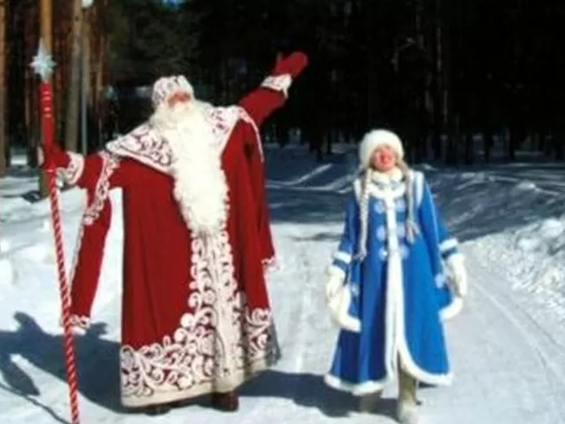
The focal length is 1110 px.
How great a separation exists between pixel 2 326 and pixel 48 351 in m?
0.74

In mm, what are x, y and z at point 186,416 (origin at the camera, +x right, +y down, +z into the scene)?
(-606, 1290, 6972)

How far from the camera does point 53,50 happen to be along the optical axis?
1601 inches

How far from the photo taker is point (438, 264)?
22.1 ft

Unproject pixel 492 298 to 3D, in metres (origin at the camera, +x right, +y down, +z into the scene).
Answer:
(2.13, 0.87, 11.25)

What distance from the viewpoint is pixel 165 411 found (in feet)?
23.0

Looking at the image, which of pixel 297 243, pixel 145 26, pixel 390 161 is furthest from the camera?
pixel 145 26

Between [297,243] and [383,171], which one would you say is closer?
[383,171]

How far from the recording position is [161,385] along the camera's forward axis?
6.89 metres

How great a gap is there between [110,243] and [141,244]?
746cm

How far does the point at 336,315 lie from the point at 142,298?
1.24 meters

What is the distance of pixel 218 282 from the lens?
7.02 m

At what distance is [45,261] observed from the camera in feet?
40.4

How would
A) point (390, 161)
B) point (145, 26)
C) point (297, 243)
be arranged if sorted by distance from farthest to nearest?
point (145, 26) → point (297, 243) → point (390, 161)

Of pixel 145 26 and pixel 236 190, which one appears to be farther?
pixel 145 26

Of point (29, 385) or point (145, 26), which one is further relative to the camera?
point (145, 26)

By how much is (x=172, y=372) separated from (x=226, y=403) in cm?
41

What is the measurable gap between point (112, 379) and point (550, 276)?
5.81 meters

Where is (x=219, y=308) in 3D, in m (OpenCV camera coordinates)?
(-0.40, 0.61, 7.00)

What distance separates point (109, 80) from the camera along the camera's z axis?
61.1 metres

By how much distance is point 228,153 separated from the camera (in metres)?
7.25

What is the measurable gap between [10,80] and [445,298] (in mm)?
51907

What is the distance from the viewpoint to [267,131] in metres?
76.3
